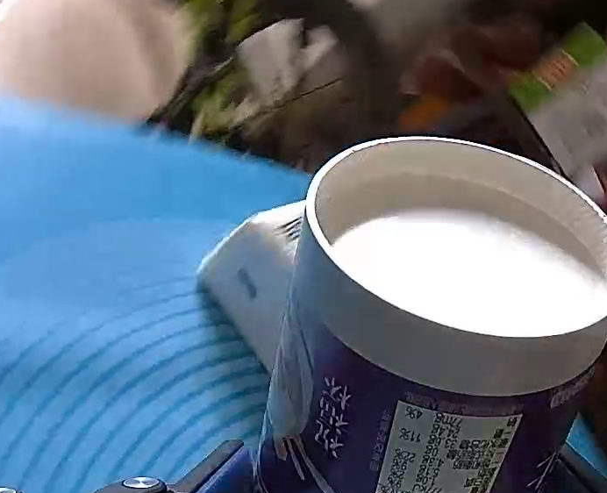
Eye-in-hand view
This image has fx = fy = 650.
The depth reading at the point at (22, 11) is 49in.
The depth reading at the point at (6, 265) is 10in.
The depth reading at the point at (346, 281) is 4in.
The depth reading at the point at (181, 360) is 11in.
